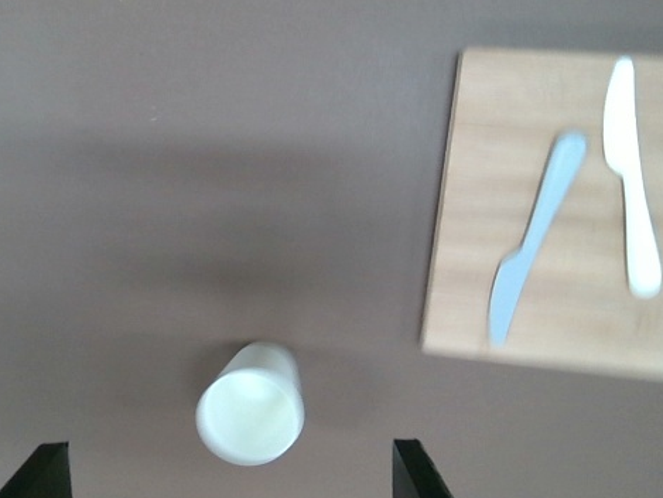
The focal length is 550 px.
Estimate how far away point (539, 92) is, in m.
0.402
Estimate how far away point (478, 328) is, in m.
0.446
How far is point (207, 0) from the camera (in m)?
0.427
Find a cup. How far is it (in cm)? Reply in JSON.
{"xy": [241, 437], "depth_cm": 42.0}
